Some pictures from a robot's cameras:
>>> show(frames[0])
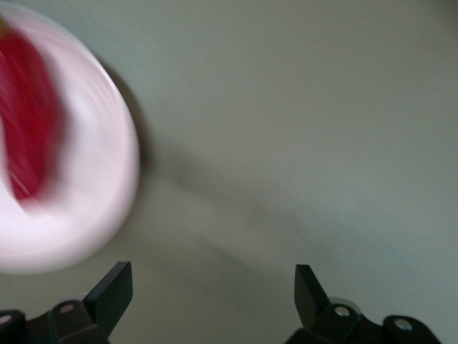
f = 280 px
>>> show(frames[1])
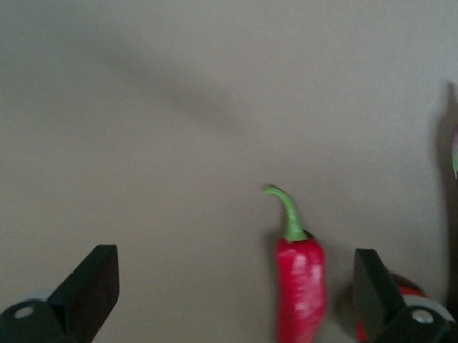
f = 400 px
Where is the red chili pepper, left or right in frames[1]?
right

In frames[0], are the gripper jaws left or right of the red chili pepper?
right

